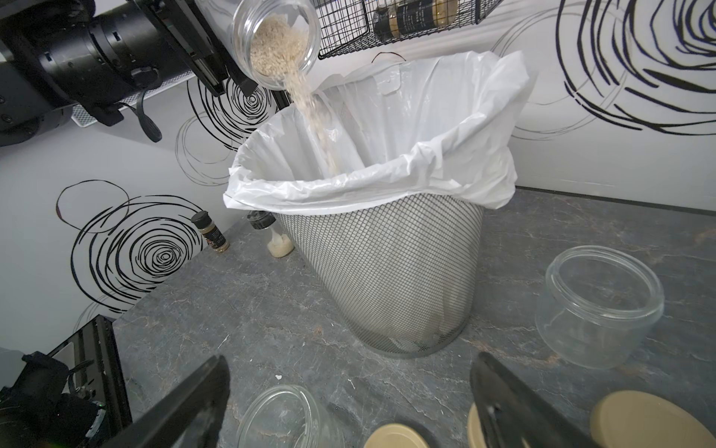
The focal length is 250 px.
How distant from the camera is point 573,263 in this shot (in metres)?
0.270

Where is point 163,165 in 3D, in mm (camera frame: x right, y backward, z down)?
(-495, -661, -143)

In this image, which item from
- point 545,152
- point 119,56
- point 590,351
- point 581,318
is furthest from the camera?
point 545,152

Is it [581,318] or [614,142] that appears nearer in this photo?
[581,318]

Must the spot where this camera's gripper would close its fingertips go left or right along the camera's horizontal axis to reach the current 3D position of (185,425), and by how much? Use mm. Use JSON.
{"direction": "left", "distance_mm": 48}

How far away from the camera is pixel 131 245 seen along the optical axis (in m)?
0.646

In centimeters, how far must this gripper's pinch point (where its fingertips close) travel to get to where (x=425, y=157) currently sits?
10.9

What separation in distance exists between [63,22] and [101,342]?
24.33 inches

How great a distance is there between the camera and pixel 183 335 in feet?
1.630

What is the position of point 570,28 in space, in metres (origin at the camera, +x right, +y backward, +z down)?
(0.319, -0.362, -0.263)

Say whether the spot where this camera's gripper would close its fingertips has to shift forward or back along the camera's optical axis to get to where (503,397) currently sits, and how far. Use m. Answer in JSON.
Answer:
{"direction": "back", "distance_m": 0.018}

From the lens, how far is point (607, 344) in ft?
0.794

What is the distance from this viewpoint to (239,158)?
9.60 inches

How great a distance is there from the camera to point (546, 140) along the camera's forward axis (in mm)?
461

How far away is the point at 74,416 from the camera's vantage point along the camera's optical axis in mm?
375

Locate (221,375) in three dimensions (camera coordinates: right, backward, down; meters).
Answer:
(-0.046, -0.090, 0.051)

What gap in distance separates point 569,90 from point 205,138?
0.833 metres

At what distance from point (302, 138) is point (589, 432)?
0.433 m

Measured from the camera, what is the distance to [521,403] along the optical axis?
0.069 metres

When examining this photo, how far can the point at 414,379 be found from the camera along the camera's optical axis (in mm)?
321

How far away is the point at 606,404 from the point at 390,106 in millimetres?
378

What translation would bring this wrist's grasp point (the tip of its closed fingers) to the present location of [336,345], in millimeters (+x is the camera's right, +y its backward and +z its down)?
(-23, -292, 125)

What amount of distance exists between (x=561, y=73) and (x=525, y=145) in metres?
0.121

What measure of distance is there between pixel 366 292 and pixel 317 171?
0.181 metres

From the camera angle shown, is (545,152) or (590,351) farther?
(545,152)

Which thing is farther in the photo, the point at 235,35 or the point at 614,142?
the point at 614,142

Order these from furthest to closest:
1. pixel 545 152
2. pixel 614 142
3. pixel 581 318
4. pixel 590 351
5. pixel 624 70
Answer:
pixel 545 152
pixel 614 142
pixel 624 70
pixel 590 351
pixel 581 318
